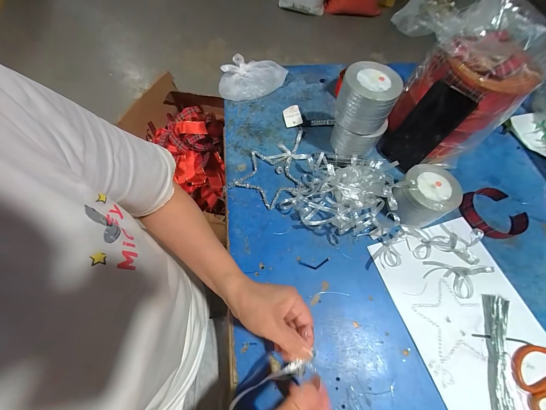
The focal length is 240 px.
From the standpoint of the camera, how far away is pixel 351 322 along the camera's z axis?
373mm

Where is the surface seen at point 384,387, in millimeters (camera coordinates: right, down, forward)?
(156, 256, 334)

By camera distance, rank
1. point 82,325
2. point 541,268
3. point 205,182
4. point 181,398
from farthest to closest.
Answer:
point 205,182 > point 541,268 > point 181,398 > point 82,325

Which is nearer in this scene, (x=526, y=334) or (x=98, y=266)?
(x=98, y=266)

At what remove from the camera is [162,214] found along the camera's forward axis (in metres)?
0.344

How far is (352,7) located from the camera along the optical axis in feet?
7.302

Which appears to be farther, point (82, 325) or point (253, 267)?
point (253, 267)

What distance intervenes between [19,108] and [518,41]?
26.45 inches

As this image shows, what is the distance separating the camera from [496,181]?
49.6 cm

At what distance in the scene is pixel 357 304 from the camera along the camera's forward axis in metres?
0.384

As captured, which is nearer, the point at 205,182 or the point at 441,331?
the point at 441,331

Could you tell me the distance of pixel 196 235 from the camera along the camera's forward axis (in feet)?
1.120

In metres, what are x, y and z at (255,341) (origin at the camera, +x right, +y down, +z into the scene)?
(-0.027, 0.203, 0.354)

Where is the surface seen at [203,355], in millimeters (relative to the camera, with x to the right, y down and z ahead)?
(-119, 258, 407)

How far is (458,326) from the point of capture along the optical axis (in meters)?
0.370

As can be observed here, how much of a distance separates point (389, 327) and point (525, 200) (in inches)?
15.45

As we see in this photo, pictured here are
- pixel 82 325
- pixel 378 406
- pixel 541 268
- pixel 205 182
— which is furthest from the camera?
pixel 205 182

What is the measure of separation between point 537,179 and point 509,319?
1.037 feet

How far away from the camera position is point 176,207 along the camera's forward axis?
13.71 inches

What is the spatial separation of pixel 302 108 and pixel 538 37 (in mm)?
411

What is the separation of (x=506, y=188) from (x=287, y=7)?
225.7 centimetres

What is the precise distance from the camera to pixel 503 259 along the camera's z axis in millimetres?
422

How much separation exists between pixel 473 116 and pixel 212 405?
63.6 centimetres
